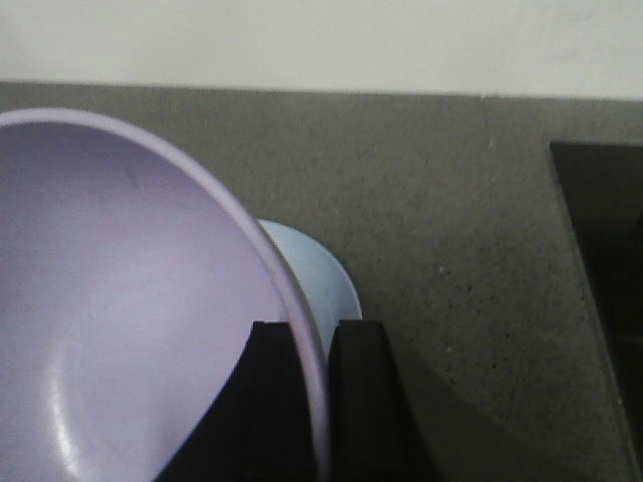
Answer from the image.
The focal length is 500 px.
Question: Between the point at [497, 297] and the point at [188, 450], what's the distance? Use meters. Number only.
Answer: 0.362

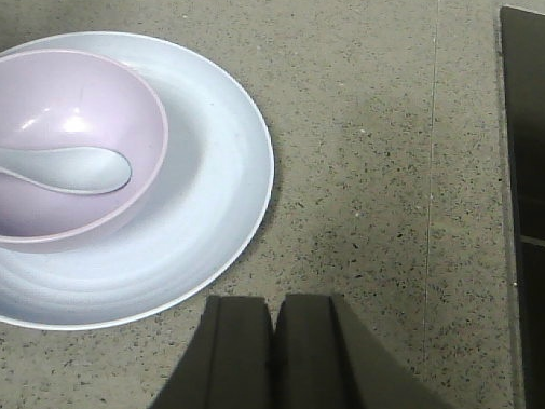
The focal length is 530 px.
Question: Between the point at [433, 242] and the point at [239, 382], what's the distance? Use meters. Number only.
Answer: 0.302

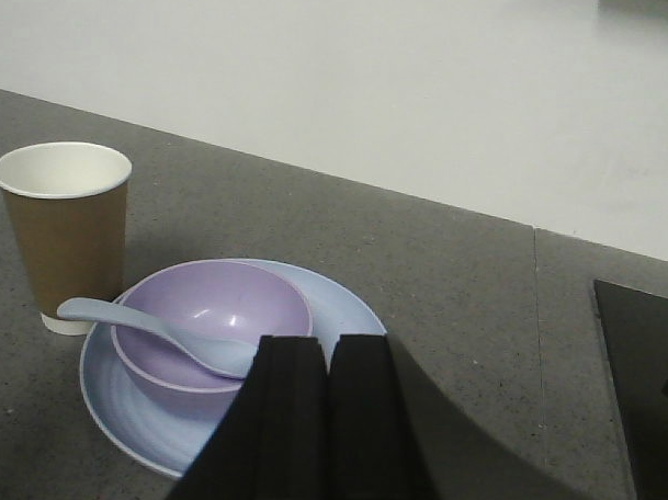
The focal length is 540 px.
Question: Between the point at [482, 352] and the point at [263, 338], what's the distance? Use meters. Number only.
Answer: 0.397

